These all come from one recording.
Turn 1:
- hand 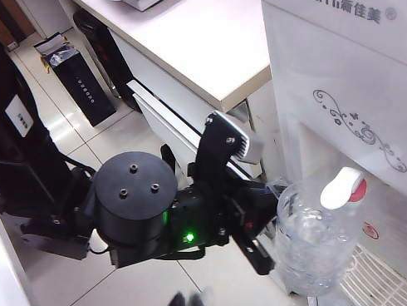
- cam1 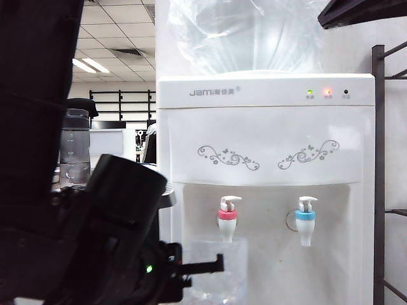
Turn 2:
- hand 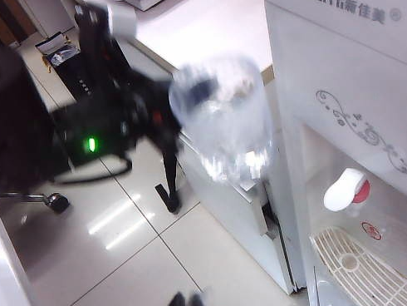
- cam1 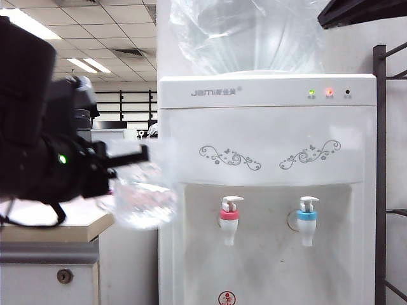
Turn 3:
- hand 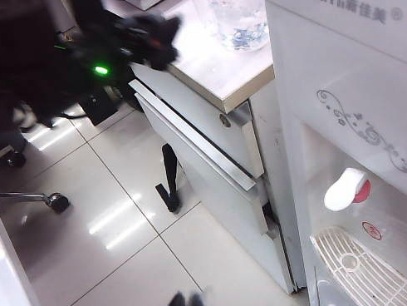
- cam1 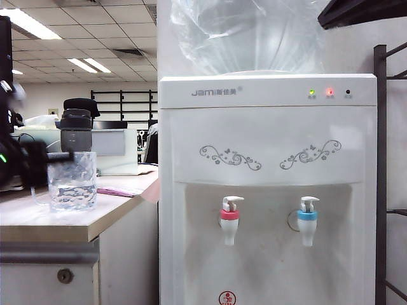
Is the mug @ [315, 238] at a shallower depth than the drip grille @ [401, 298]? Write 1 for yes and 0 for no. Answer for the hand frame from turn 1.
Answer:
1
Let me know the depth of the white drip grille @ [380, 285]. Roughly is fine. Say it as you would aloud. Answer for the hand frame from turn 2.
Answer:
Forty-five centimetres.
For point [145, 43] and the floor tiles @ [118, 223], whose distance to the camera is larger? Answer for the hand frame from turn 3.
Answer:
The floor tiles @ [118, 223].
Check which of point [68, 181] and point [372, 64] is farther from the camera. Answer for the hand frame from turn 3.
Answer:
Point [68, 181].
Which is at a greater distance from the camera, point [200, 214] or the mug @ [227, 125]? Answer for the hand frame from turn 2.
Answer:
Point [200, 214].
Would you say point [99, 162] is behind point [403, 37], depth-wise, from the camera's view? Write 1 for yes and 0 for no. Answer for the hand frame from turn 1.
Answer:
1
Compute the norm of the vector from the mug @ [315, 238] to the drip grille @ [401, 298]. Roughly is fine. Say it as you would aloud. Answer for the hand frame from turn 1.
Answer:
Twenty centimetres.
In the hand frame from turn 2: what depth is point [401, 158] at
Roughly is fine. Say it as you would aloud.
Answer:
Twenty-five centimetres.
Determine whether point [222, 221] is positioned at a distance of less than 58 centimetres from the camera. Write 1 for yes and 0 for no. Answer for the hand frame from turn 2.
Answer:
0
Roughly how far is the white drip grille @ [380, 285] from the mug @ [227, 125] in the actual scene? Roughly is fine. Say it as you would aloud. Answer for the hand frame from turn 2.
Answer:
Thirty-one centimetres.
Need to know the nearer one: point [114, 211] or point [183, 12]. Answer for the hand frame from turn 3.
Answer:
Point [183, 12].
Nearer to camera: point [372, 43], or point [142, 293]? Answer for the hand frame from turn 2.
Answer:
Point [372, 43].
